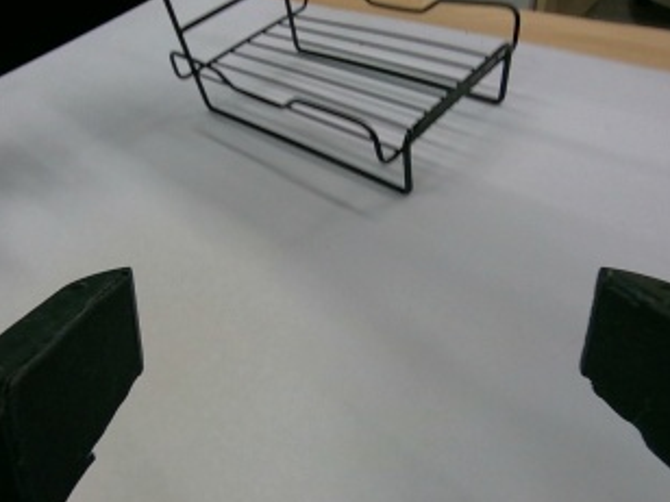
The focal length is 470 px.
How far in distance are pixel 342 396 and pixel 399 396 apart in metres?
0.02

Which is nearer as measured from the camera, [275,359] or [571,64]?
[275,359]

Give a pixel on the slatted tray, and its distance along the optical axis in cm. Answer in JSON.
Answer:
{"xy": [357, 83], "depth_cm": 37.3}

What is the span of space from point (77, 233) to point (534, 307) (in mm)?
276

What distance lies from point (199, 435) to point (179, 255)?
11.2cm

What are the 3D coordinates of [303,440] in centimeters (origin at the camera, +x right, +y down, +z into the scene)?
(-1.3, 7.8, 19.3)

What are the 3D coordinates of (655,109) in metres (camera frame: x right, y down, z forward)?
(0.198, -0.088, 0.299)

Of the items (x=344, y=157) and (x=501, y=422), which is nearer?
(x=501, y=422)

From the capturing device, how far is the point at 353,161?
1.013 feet

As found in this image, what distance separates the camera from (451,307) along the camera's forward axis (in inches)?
8.87

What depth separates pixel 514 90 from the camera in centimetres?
33.5

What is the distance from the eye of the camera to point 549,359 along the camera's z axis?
201 mm

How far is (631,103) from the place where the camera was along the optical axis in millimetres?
306

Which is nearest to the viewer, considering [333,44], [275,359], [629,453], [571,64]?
[629,453]

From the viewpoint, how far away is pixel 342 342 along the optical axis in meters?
0.22

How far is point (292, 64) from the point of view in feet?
1.35

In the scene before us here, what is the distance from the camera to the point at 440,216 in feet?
0.87

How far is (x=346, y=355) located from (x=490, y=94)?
223 mm
